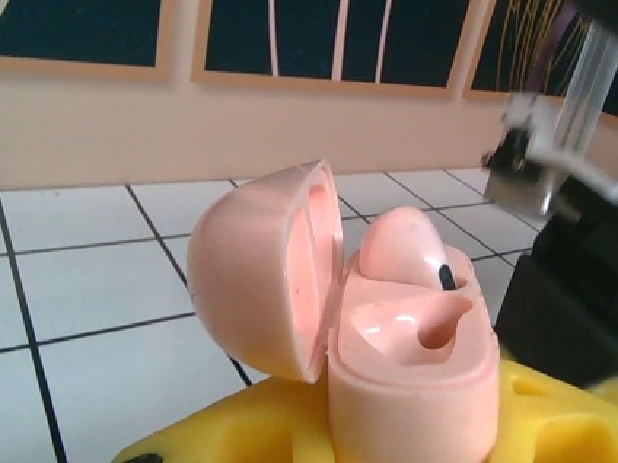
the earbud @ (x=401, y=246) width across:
0.012 m
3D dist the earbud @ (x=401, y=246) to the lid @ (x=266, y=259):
0.028 m
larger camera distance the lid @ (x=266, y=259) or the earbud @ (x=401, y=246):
The earbud
